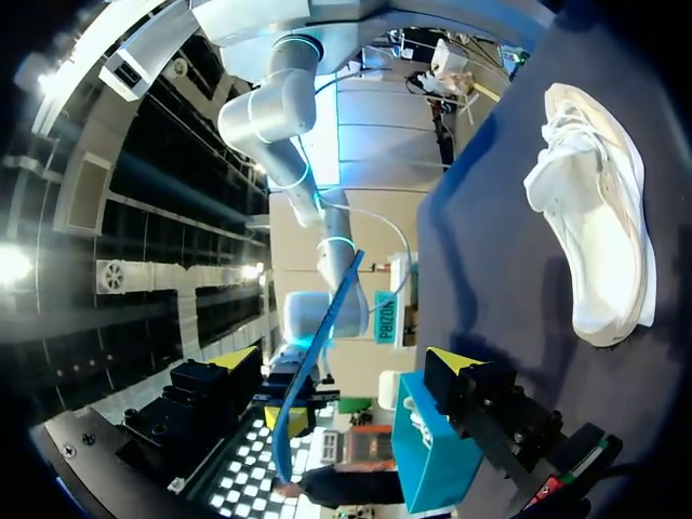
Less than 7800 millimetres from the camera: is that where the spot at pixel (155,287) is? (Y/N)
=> Y
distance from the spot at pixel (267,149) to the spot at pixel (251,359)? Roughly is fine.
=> Around 43 centimetres, point to point.
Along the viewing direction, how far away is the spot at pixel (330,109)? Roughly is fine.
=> Around 156 centimetres.
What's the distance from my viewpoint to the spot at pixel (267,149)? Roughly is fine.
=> Maybe 40 centimetres.
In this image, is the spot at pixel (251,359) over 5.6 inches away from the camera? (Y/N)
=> N
